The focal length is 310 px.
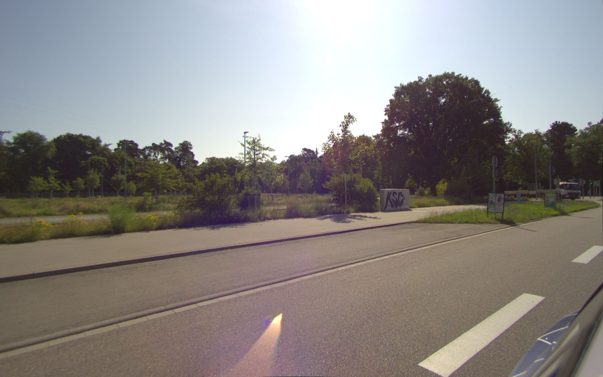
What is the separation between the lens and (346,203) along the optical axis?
68.8 ft

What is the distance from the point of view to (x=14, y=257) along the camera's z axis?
6.75 metres

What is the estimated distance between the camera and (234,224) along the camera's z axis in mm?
12876

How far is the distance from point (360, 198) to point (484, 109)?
3542 centimetres

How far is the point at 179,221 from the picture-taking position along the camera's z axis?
40.2 feet

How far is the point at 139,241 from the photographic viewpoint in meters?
8.64

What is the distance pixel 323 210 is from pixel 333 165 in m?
4.89

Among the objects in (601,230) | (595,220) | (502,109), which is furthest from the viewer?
(502,109)

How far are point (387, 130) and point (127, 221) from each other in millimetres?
48308

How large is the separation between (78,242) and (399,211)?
53.5 feet

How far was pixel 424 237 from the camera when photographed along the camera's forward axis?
9.68 metres

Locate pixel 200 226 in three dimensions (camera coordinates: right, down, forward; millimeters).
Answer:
(-3856, 1583, 12435)

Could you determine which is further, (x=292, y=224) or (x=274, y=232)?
(x=292, y=224)

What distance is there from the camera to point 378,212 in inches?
727

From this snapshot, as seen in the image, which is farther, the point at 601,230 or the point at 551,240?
the point at 601,230

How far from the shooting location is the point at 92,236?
998cm

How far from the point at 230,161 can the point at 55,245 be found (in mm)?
9308

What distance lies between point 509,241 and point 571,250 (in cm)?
157

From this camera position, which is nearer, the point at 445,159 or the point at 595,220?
the point at 595,220

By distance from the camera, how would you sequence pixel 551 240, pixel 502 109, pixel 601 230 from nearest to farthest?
pixel 551 240
pixel 601 230
pixel 502 109

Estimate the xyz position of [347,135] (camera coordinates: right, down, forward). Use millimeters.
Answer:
(3341, -3164, 20774)

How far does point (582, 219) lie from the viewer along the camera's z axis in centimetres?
1546

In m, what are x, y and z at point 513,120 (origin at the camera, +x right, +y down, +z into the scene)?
(33.63, -9.65, 48.63)
